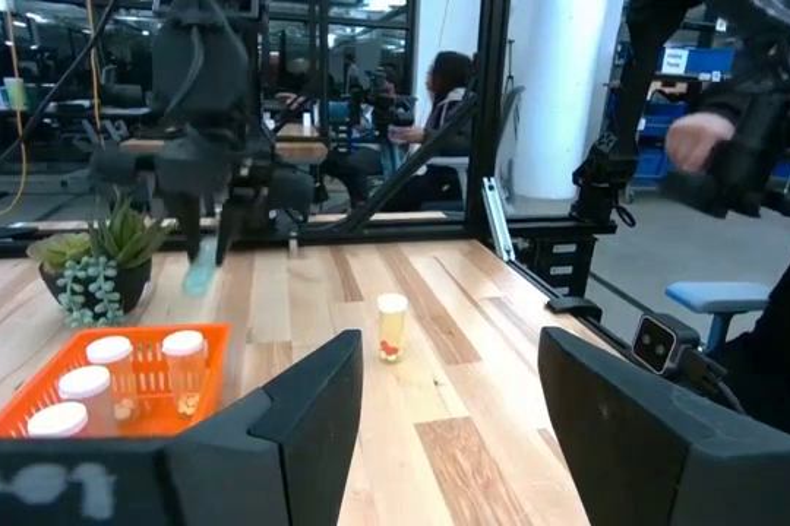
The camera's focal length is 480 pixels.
Question: Looking at the image, how far left or right of the fingertips is the basket at (161, 422)?
Answer: left by 19.8 cm

Question: How far am I from the round white cap at (111, 348), measured at the fingertips?
Answer: 31.5 cm

Question: What distance separates the basket at (161, 422) from the camera?
Answer: 35.1 cm

